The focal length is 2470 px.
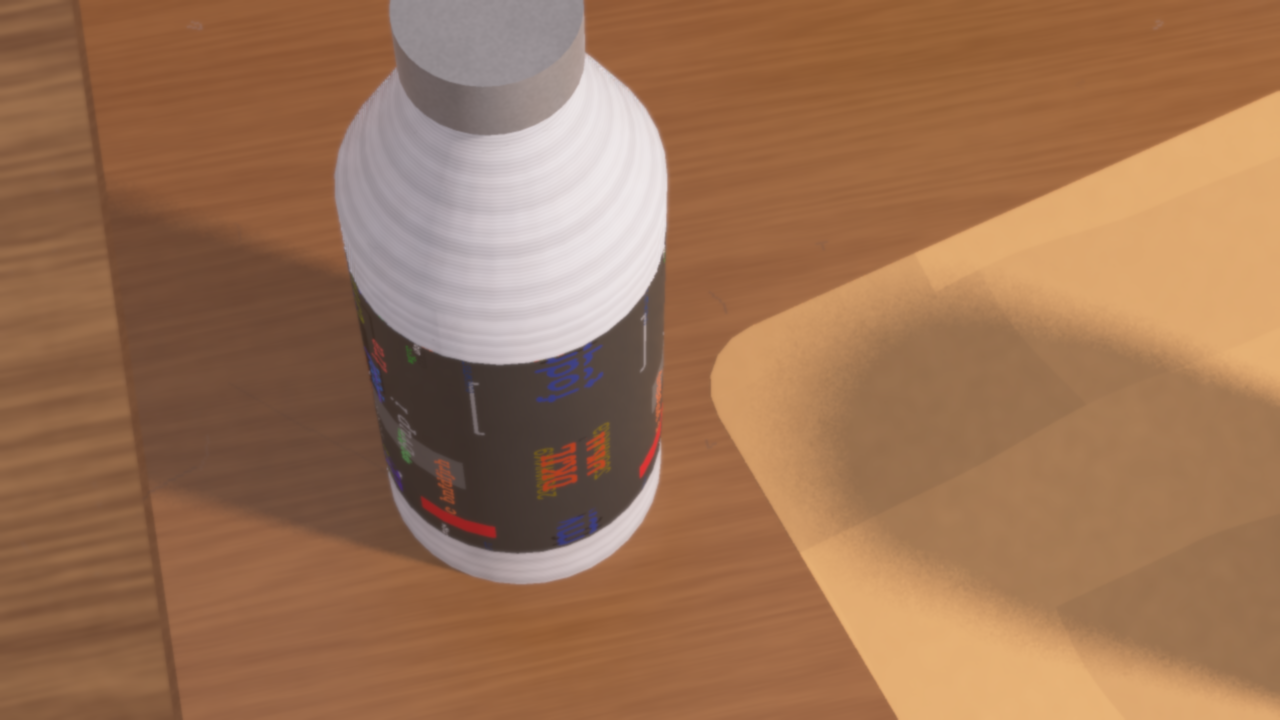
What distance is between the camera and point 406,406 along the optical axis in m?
0.45

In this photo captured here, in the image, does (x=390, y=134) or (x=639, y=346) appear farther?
(x=639, y=346)

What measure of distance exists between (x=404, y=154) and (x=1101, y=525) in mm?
186

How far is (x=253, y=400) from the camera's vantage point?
0.52 m

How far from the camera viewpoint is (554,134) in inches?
15.43

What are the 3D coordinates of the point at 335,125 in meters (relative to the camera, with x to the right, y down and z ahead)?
(-0.069, -0.053, 0.556)

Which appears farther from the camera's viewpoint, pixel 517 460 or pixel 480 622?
pixel 480 622

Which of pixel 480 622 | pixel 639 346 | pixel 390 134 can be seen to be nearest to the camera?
pixel 390 134

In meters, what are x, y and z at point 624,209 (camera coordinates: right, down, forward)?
(-0.003, -0.025, 0.408)

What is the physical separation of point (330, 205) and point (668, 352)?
0.08 meters

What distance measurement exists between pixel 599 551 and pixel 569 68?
5.72 inches

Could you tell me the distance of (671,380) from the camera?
0.52 meters

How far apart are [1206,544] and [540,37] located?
20.4 cm

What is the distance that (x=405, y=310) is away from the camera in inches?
16.31

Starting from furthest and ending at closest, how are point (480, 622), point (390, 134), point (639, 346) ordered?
1. point (480, 622)
2. point (639, 346)
3. point (390, 134)

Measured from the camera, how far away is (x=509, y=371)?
423mm

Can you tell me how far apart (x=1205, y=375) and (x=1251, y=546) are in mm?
40

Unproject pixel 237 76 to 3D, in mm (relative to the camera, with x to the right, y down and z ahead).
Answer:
(-92, -65, 562)

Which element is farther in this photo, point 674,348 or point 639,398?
point 674,348

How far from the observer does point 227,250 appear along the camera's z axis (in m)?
0.54

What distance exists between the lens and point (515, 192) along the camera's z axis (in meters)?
0.39

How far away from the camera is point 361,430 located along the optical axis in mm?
518

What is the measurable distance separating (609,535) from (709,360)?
51 millimetres
